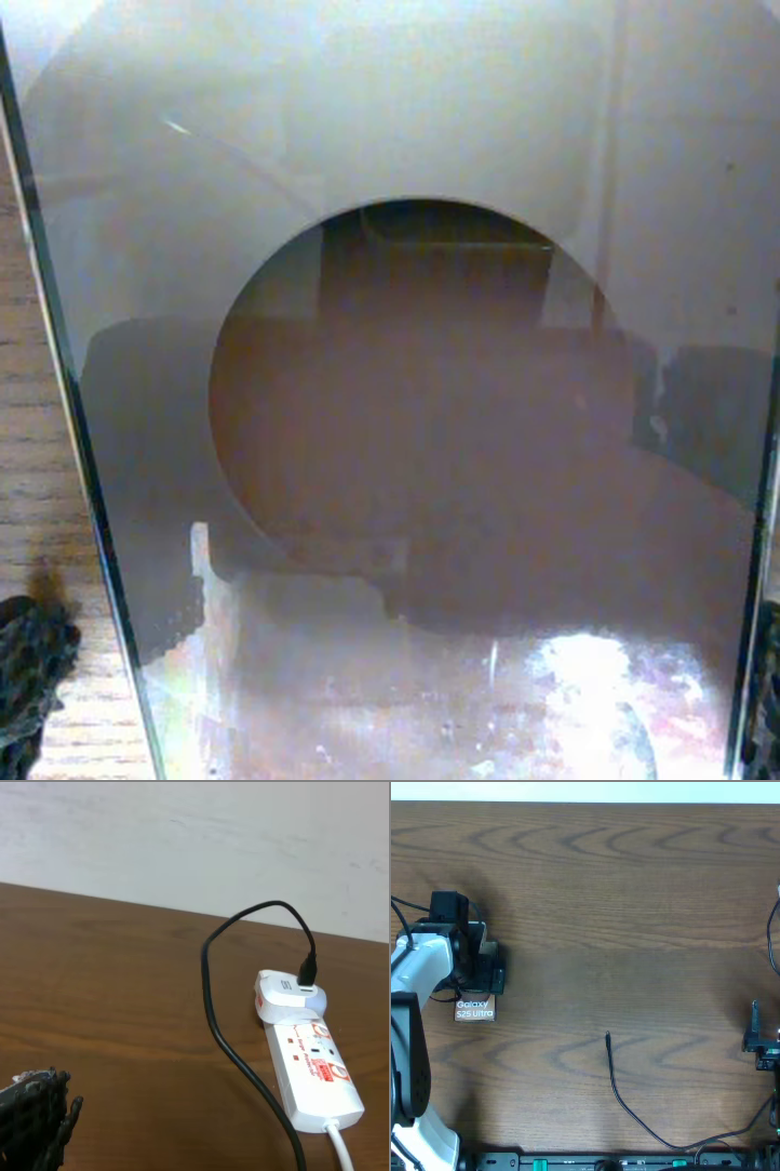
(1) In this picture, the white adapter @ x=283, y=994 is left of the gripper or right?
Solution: right
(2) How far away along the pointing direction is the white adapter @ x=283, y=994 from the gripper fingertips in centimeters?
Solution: 23.9
